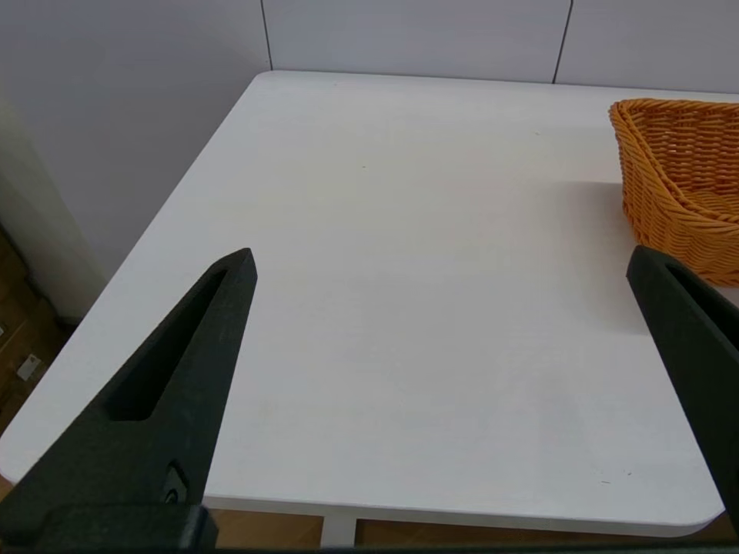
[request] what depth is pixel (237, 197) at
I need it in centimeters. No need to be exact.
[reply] 48 cm
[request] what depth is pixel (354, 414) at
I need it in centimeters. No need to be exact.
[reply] 31 cm
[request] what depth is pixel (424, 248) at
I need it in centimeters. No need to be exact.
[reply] 42 cm
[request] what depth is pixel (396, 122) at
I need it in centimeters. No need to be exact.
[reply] 59 cm
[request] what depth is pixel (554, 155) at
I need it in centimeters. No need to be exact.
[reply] 54 cm
